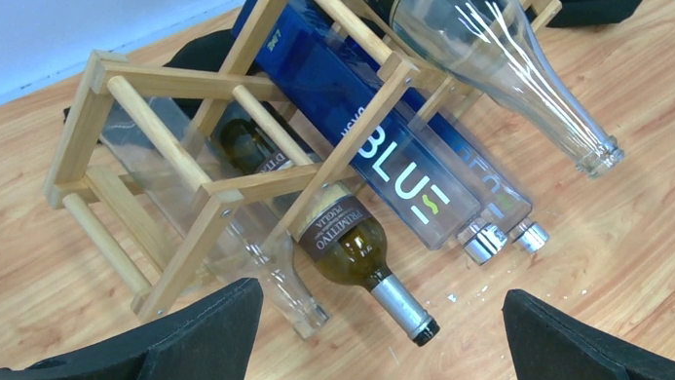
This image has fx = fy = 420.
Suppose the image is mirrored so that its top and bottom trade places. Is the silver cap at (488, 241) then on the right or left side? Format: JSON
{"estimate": "right"}
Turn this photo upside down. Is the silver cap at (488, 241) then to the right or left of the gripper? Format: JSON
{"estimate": "left"}
